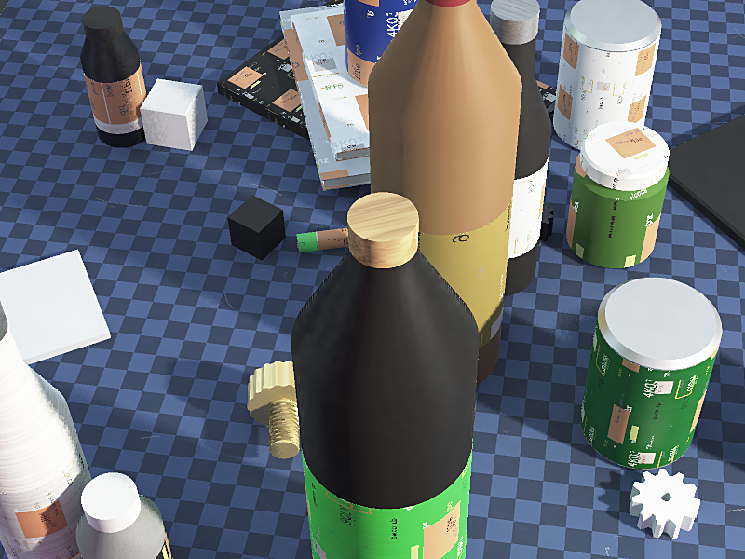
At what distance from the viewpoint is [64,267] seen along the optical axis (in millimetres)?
932

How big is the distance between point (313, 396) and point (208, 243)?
1.338 ft

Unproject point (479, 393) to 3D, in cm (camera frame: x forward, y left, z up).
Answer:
(85.2, -7.3, -7.8)

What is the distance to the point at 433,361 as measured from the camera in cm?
55.1

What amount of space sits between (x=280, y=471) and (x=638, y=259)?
311 millimetres

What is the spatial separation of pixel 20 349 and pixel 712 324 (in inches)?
18.54

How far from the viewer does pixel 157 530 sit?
0.694 m

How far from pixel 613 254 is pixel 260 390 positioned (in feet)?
0.933

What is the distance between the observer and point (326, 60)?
1.056 metres

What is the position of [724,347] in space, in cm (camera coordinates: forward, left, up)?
(87.5, -24.7, -4.8)

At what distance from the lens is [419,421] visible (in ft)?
1.843

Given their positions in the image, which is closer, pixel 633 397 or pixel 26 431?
pixel 26 431

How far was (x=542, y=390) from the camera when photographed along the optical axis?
0.852 m

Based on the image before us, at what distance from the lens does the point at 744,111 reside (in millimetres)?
1050

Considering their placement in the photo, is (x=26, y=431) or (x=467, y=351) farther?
(x=26, y=431)

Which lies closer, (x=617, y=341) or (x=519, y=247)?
(x=617, y=341)

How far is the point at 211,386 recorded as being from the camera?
2.823ft

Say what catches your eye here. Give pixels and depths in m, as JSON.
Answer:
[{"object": "battery", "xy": [322, 239], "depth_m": 0.938}, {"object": "can", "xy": [604, 66], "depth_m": 0.948}]
